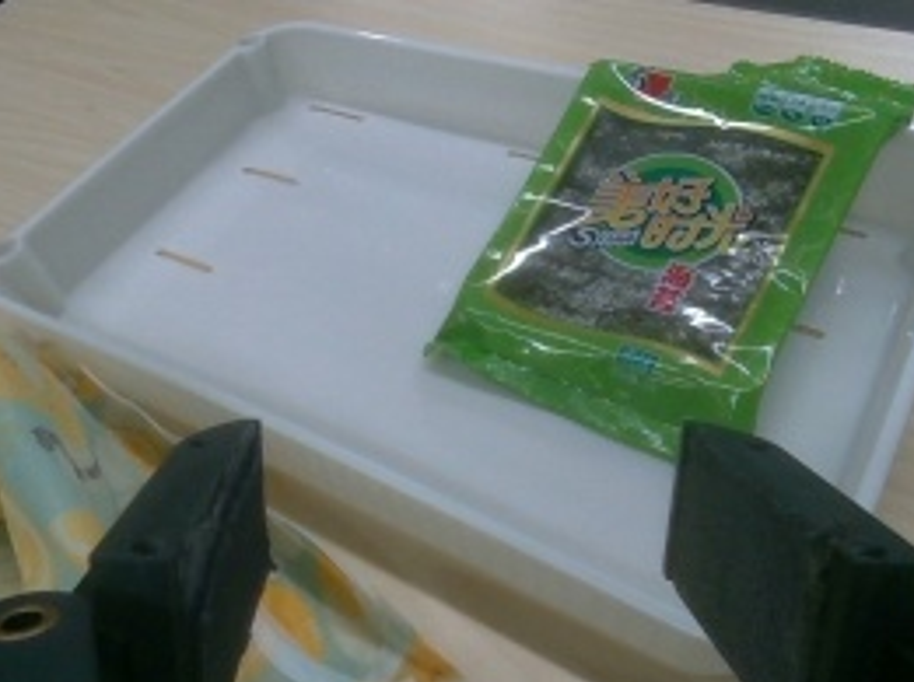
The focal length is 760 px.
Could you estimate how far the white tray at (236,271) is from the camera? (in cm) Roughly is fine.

33 centimetres.

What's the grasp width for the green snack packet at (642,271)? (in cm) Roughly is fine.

11 centimetres.

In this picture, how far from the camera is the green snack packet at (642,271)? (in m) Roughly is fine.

0.26 metres.

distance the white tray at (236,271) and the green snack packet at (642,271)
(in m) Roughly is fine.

0.17 metres.

